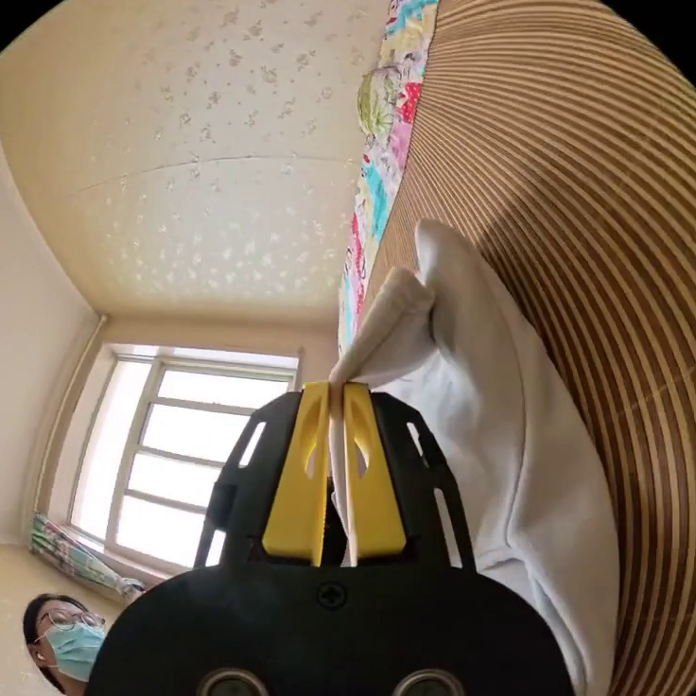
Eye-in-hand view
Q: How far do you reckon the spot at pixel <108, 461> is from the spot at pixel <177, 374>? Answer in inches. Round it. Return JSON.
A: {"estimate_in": 45}
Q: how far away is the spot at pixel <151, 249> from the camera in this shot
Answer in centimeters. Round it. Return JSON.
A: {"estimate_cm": 168}
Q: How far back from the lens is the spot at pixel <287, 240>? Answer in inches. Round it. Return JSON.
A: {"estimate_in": 68}
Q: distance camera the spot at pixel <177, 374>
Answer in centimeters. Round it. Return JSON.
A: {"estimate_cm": 235}
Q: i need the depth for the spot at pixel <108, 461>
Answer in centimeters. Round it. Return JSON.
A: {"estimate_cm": 174}
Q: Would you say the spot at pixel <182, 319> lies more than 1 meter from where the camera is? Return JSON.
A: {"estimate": true}
